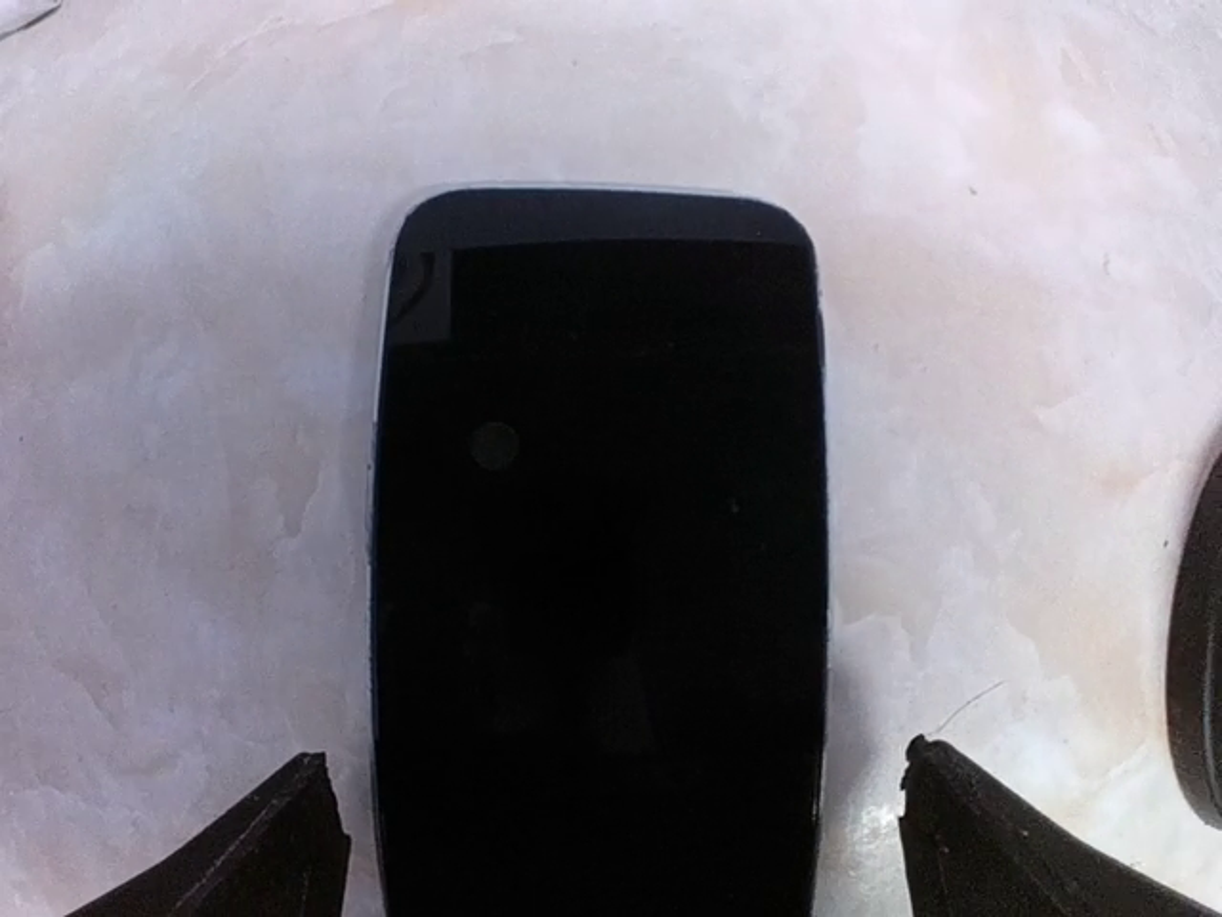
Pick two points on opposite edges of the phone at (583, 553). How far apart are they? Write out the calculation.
True size ≈ 7.0 cm
Edge pixels: (373, 553), (825, 553)
Apparent size = 825 − 373 = 452 px
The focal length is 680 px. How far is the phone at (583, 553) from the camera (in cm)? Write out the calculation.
Depth = focal length × true size / apparent size = 680 × 7.0 / 452 = 10.5 cm
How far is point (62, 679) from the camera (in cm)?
9.9
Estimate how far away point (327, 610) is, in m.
0.103
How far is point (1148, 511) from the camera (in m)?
0.111
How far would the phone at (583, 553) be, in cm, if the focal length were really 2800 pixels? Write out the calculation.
Depth = focal length × true size / apparent size = 2800 × 7.0 / 452 = 43.4 cm
